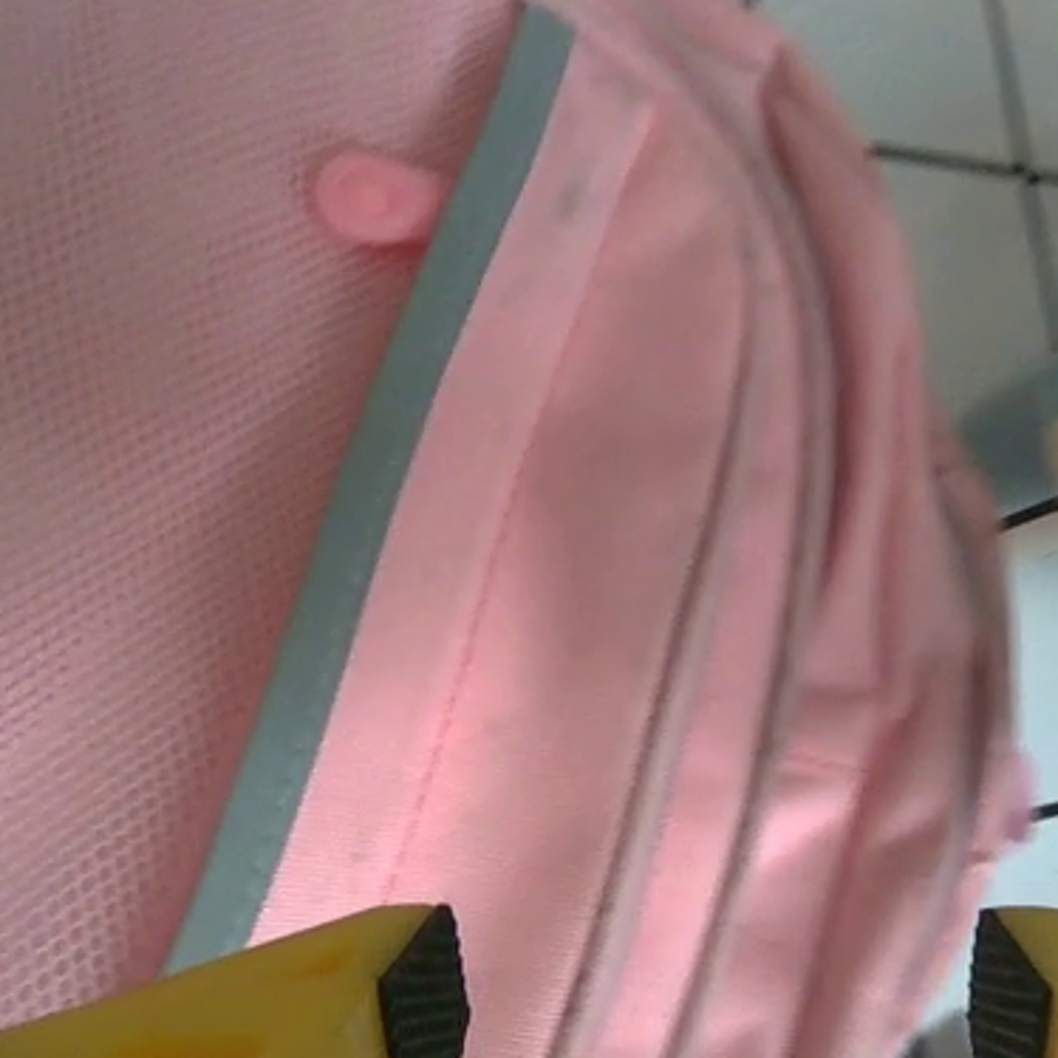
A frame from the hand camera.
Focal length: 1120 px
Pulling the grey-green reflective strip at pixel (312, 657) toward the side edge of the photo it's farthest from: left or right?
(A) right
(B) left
(A) right
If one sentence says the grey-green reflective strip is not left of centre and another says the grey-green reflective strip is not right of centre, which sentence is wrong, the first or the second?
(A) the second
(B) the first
(B) the first
